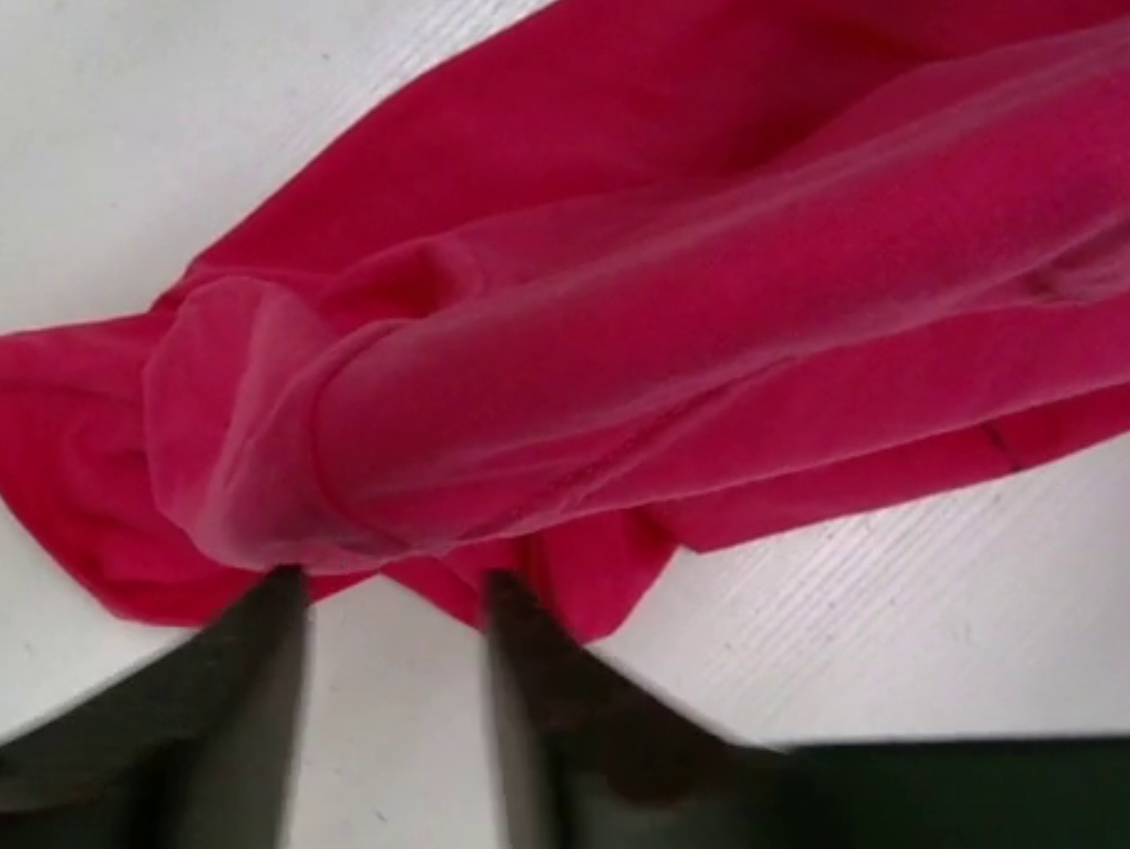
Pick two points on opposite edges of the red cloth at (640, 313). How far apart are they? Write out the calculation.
Real size ≈ 17.6 cm
Opposite edges: (527, 21), (729, 543)
Size in pixels = √((729 − 527)² + (543 − 21)²) = 560 px
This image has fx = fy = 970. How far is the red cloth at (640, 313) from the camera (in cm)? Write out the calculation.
Depth = focal length × real size / size in pixels = 970 × 17.6 / 560 = 30.5 cm
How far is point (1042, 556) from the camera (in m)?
0.329
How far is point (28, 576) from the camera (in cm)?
32.0
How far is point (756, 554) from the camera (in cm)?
32.7
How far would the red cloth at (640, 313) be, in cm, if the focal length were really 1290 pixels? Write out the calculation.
Depth = focal length × real size / size in pixels = 1290 × 17.6 / 560 = 40.5 cm
